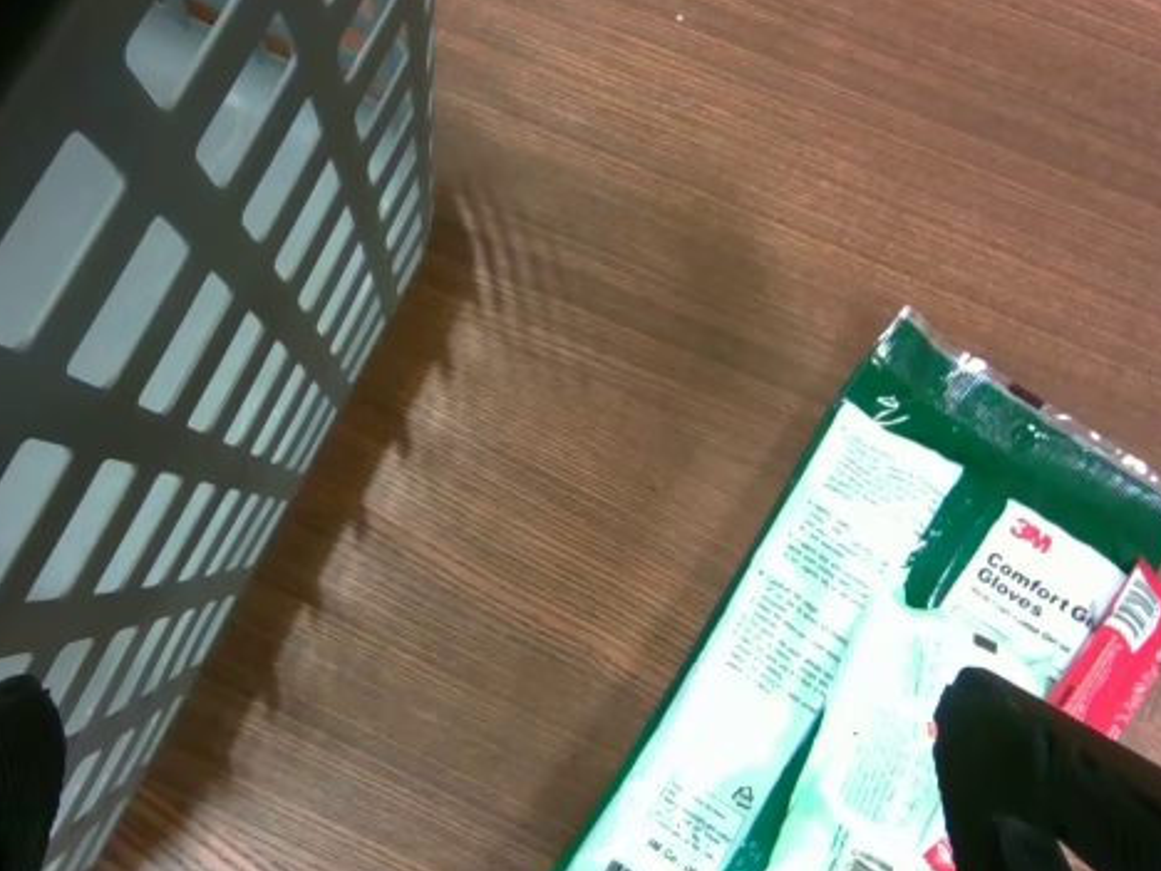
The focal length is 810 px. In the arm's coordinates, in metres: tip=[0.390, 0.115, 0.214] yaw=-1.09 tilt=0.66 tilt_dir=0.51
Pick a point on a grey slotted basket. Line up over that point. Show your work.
Grey slotted basket: pixel (45, 346)
Where the gripper would land: (529, 637)
Error right in the picture: about -0.068 m
Error up in the picture: about 0.049 m
Picture right, in the arm's axes = (cos(yaw), sin(yaw)) = (cos(-1.09), sin(-1.09)) = (0.462, -0.887)
Picture up, in the arm's axes = (-sin(yaw), cos(yaw)) = (0.887, 0.462)
Move = error right * picture right + error up * picture up = -0.068 * (0.462, -0.887) + 0.049 * (0.887, 0.462) = (0.012, 0.083) m
Goal = tip + move = (0.390, 0.115) + (0.012, 0.083) = (0.402, 0.198) m
Distance to move = sqrt(0.012^2 + 0.083^2) = 0.084 m
Lined up to begin with (within 0.02 m)? 0.084 >= 0.02, so no
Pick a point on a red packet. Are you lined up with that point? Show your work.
Red packet: pixel (1107, 681)
Where the gripper would land: (529, 637)
Error right in the picture: about 0.211 m
Error up in the picture: about -0.014 m
Picture right, in the arm's axes = (cos(yaw), sin(yaw)) = (cos(-1.09), sin(-1.09)) = (0.462, -0.887)
Picture up, in the arm's axes = (-sin(yaw), cos(yaw)) = (0.887, 0.462)
Move = error right * picture right + error up * picture up = 0.211 * (0.462, -0.887) + (-0.014) * (0.887, 0.462) = (0.085, -0.194) m
Goal = tip + move = (0.390, 0.115) + (0.085, -0.194) = (0.475, -0.079) m
Distance to move = sqrt(0.085^2 + (-0.194)^2) = 0.212 m
Lined up (within 0.02 m)? 0.212 >= 0.02, so no
